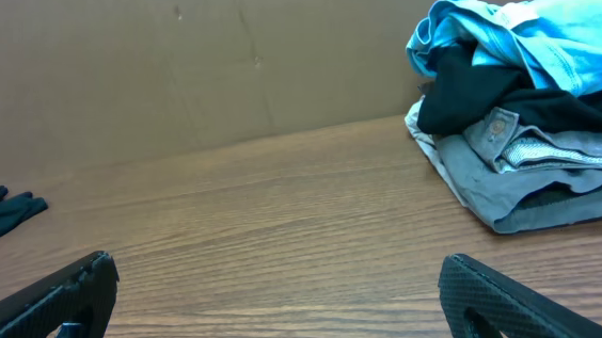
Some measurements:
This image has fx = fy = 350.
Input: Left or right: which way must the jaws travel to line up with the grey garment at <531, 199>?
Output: right
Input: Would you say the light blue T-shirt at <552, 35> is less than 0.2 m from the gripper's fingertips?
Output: no
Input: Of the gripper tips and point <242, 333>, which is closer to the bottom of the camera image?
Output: point <242, 333>
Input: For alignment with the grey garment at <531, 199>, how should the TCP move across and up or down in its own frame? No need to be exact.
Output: 0.22 m right, 0.10 m down
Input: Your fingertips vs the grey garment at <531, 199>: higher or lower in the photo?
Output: lower
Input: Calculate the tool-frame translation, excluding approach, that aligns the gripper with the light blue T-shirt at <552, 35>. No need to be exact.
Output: 0.26 m right, 0.03 m up
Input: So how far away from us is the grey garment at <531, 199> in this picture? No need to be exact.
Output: roughly 0.30 m
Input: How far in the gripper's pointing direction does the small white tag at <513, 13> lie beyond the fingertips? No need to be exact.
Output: roughly 0.30 m
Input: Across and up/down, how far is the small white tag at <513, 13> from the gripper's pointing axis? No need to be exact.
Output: 0.23 m right, 0.05 m up
